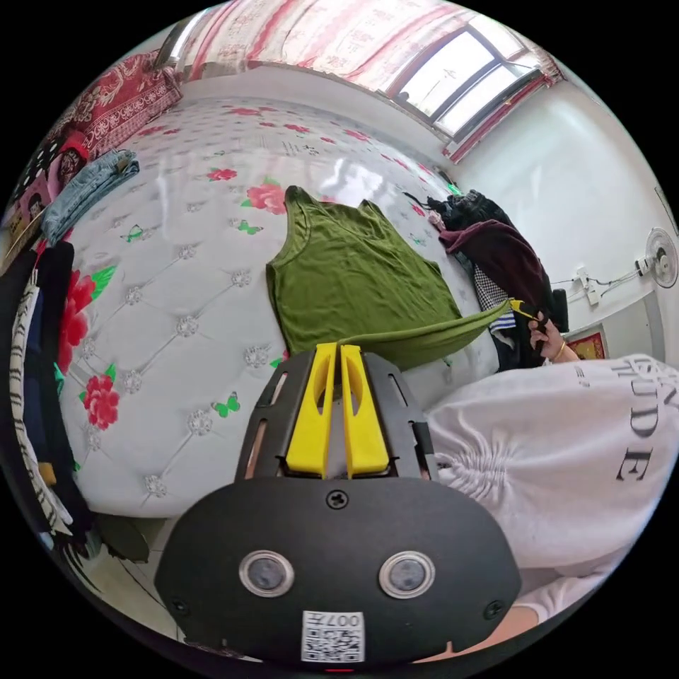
Which is the far one, the point at x=460, y=297 or the point at x=247, y=295? Format: JSON
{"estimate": "point at x=460, y=297"}
Which is the far one, the point at x=266, y=258 or the point at x=497, y=363? Format: JSON
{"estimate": "point at x=497, y=363"}
Which is the far one, the point at x=413, y=295 or the point at x=374, y=195? Format: JSON
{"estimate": "point at x=374, y=195"}
From the point at x=460, y=297, how far is the point at x=266, y=258? Report lengths in mm. Format: JSON
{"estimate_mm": 632}
